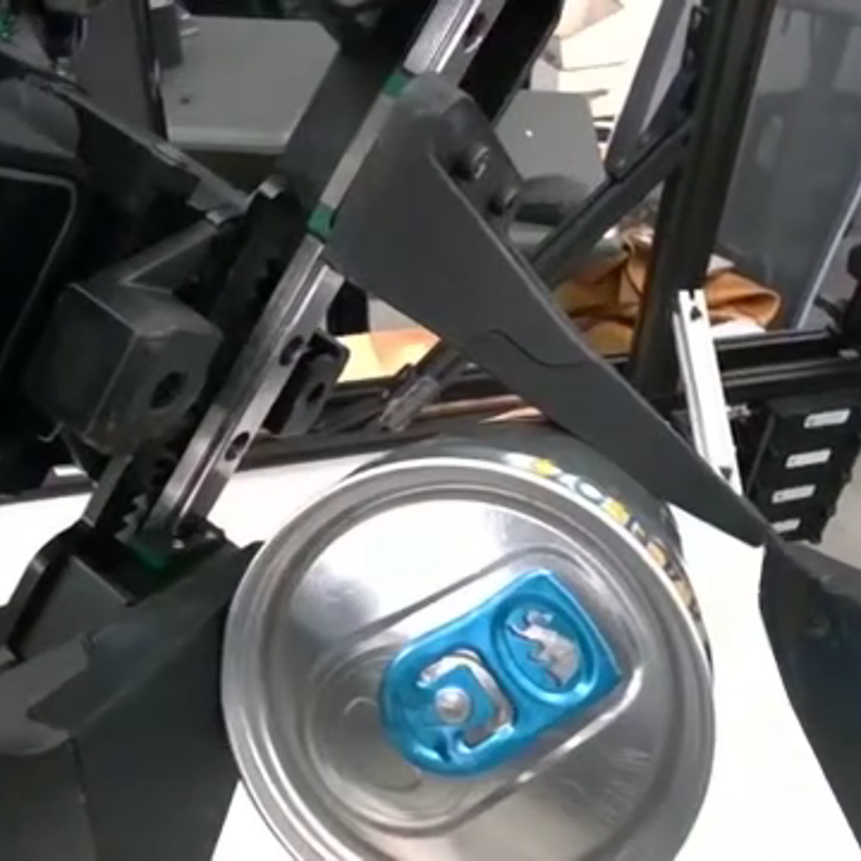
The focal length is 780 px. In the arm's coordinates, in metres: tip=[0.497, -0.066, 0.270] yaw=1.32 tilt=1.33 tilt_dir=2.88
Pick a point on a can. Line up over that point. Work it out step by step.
Can: at (469, 713)
Going straight down, the gripper lands at: (518, 573)
Error right in the picture ~ -0.008 m
Error up in the picture ~ -0.028 m
Picture right, in the arm's axes = (cos(yaw), sin(yaw)) = (cos(1.32), sin(1.32)) = (0.248, 0.969)
Picture up, in the arm's axes = (-sin(yaw), cos(yaw)) = (-0.969, 0.248)
Move = error right * picture right + error up * picture up = -0.008 * (0.248, 0.969) + (-0.028) * (-0.969, 0.248) = (0.025, -0.015) m
Target = tip + move = (0.497, -0.066) + (0.025, -0.015) = (0.522, -0.081) m
Length of the move = sqrt(0.025**2 + (-0.015)**2) = 0.029 m
Lined up to begin with (within 0.02 m)? 0.029 >= 0.02, so no
